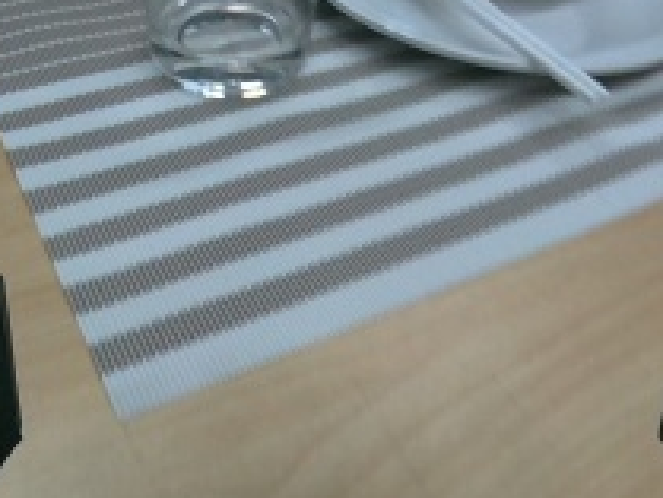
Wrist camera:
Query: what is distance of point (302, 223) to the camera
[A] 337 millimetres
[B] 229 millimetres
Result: B
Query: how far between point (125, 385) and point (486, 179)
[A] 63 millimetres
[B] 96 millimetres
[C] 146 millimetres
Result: C
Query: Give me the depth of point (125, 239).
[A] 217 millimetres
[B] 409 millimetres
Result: A
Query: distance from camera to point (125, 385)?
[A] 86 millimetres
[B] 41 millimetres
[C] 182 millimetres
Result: C
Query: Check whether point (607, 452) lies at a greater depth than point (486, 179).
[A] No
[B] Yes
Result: A
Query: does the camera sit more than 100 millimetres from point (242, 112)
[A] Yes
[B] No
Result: A
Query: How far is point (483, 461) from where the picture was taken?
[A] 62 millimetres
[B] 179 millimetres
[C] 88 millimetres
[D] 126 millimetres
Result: B
